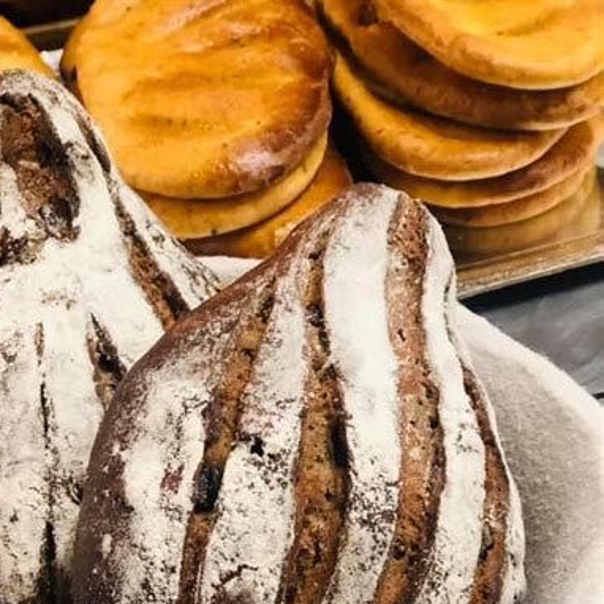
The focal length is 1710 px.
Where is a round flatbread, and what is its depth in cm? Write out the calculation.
Position in the image: (434, 136)
Opposite edges: (342, 103), (530, 163)
Apparent size = sqrt((530 - 342)^2 + (163 - 103)^2) = 197 px
Actual size ≈ 11.0 cm
Distance = focal length * actual size / apparent size = 1710 * 11.0 / 197 = 95.5 cm
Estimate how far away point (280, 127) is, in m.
0.910
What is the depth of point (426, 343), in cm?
61.0
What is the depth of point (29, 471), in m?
0.625
